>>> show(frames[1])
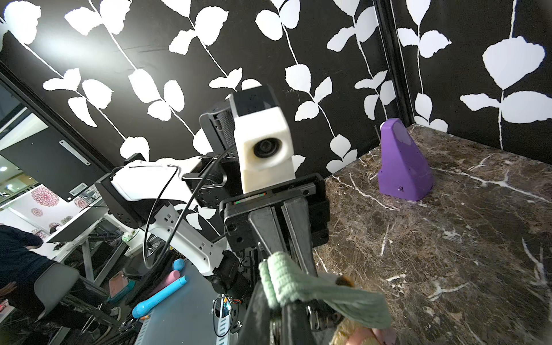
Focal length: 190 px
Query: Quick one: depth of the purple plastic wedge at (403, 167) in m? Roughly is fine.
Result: Looks like 0.47 meters.
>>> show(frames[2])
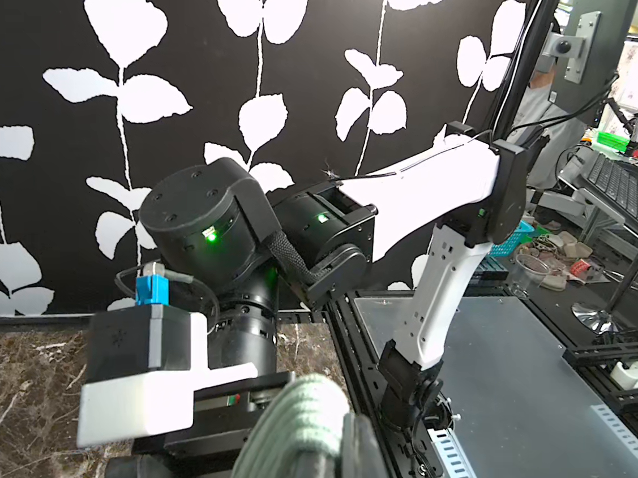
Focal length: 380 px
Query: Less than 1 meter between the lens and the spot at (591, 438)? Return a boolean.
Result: True
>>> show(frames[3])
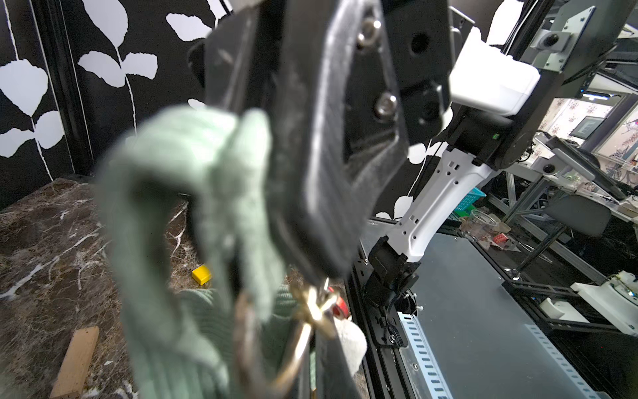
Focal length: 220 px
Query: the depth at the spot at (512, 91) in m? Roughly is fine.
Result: The depth is 0.24 meters.
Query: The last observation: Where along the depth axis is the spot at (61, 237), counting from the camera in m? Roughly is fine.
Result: Approximately 0.42 meters.
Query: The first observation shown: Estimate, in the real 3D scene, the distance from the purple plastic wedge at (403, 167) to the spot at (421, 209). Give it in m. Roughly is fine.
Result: Roughly 0.11 meters.
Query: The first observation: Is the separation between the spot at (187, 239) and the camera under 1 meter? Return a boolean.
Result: True
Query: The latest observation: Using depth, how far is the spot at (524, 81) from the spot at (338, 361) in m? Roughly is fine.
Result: I'd say 0.33 meters.
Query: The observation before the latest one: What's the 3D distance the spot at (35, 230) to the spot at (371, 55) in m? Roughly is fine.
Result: Just about 0.64 meters.
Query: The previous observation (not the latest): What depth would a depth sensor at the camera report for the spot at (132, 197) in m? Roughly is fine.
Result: It's roughly 0.69 meters from the lens.
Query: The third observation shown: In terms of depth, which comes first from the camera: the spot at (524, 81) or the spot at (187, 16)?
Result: The spot at (524, 81) is closest.
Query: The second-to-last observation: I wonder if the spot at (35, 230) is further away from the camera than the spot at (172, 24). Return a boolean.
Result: True
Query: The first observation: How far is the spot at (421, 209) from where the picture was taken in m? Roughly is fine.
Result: 0.48 meters or so.
